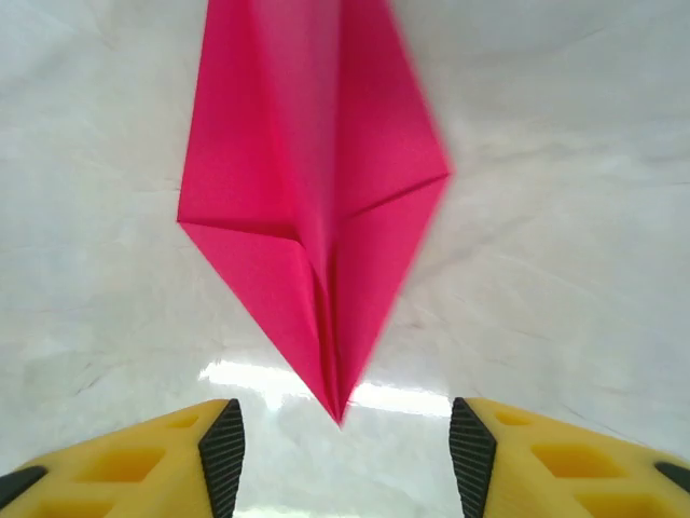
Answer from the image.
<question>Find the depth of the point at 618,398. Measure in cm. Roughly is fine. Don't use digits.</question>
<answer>twenty centimetres</answer>
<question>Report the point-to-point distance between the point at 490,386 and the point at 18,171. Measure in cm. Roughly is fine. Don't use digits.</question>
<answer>twenty-five centimetres</answer>
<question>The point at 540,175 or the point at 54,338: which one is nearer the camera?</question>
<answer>the point at 540,175</answer>
